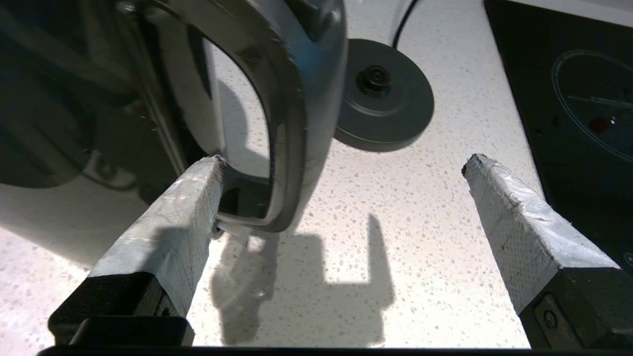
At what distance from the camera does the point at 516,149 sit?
1.170ft

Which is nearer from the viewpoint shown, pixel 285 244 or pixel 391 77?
pixel 285 244

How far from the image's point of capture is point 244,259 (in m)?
0.249

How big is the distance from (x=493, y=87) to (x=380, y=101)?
173 mm

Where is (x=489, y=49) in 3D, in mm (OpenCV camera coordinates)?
(230, -172, 426)

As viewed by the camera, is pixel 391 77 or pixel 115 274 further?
pixel 391 77

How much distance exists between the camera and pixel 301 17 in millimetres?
65

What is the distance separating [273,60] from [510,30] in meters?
0.512

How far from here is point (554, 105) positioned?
39.8cm

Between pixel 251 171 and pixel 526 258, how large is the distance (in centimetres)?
23.3

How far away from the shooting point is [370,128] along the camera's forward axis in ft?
1.018

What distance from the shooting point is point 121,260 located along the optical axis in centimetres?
7.5

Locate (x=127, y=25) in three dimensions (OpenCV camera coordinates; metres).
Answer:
(-0.047, -0.038, 0.079)

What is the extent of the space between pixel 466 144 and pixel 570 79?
8.75 inches

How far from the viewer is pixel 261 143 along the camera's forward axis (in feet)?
0.984

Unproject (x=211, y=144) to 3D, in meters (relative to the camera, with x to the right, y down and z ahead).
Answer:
(-0.048, -0.016, 0.147)

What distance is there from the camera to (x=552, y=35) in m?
0.466

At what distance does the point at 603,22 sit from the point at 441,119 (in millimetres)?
404

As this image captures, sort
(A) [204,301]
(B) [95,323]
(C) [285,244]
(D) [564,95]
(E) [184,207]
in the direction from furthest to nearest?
(D) [564,95]
(C) [285,244]
(A) [204,301]
(E) [184,207]
(B) [95,323]

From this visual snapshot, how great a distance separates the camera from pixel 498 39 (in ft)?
1.433

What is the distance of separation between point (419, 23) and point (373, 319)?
37.1 cm

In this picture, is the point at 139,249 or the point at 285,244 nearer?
the point at 139,249

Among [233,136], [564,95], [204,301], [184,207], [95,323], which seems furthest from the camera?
[564,95]
